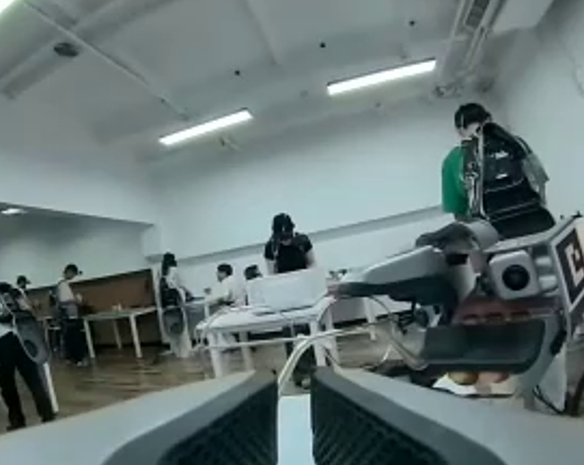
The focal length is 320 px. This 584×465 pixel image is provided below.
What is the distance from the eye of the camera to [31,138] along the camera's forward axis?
3184 mm

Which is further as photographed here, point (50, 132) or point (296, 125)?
point (296, 125)

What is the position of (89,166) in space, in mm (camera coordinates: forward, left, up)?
(4138, 2901, 917)

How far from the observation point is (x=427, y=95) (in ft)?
15.955

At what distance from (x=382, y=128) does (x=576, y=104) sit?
2785 millimetres

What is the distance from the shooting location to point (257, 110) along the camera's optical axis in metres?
4.724

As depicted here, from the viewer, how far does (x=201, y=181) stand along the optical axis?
5.372 metres

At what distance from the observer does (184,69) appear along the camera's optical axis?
3.516 metres

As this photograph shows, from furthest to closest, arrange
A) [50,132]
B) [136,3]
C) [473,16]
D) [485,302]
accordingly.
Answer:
1. [50,132]
2. [473,16]
3. [136,3]
4. [485,302]

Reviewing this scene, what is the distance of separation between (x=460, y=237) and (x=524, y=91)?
4.960 m

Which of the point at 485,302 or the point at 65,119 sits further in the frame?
the point at 65,119

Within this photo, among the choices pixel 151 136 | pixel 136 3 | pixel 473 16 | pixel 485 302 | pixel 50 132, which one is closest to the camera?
pixel 485 302

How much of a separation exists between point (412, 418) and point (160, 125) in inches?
203.39

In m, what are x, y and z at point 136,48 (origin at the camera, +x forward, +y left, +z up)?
(2.956, 1.659, 1.955)

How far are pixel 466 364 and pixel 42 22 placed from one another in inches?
145.35

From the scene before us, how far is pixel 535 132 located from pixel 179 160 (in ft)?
18.193

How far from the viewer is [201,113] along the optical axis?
4411mm

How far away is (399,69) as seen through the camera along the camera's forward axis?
3.633 m

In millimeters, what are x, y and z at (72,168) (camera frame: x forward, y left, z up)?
(3828, 2965, 830)

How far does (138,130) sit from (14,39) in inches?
89.35

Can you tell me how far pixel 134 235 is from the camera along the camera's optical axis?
5.129 meters

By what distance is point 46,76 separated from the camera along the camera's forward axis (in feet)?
8.923

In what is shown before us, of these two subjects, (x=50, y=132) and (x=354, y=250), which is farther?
(x=354, y=250)
